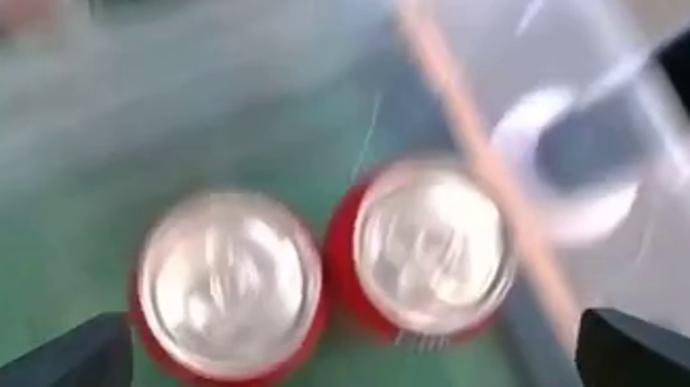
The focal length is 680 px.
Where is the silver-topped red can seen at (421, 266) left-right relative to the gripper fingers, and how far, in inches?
1.0 right

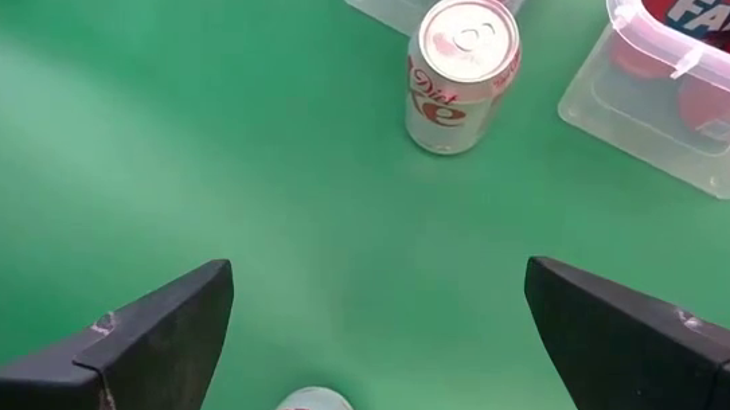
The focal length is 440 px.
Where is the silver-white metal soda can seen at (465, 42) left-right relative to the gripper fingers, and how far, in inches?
2.1 right

